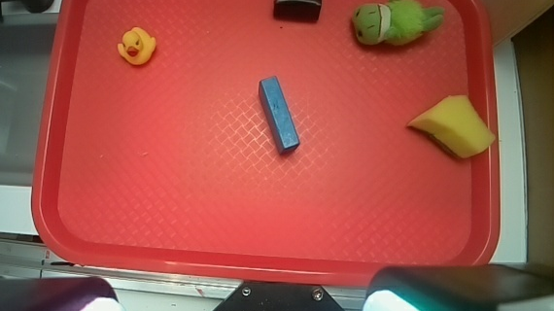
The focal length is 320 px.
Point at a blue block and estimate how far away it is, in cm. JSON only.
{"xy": [278, 114], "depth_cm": 28.2}
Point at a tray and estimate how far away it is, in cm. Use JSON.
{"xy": [259, 246], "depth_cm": 29.7}
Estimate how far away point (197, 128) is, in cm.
30.8
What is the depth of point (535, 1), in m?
0.237
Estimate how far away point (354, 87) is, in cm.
31.1
